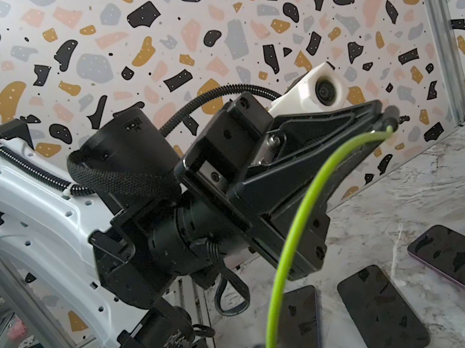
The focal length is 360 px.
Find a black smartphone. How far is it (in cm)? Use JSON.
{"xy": [394, 332], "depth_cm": 43.7}
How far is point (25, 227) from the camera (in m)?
0.397
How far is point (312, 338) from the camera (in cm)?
48.1
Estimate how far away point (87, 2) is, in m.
0.635
